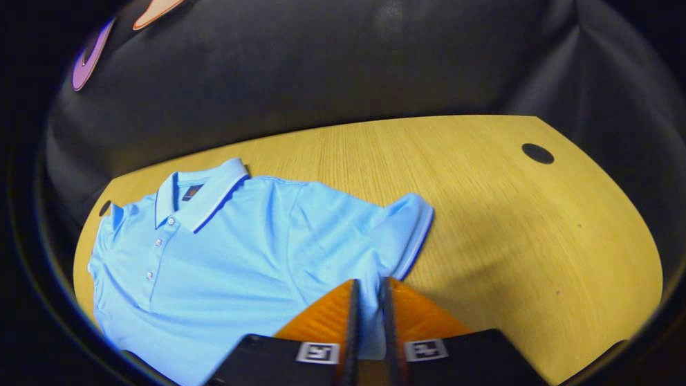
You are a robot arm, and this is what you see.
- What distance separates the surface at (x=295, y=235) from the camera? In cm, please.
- About 18.2 cm.
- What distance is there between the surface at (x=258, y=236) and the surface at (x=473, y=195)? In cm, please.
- About 21.2 cm.
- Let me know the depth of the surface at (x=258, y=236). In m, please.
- About 0.186 m.
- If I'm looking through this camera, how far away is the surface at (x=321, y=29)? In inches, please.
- About 8.5 in.
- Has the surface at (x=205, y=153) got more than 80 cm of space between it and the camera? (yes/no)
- No.
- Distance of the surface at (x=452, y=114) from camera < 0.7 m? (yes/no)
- Yes.
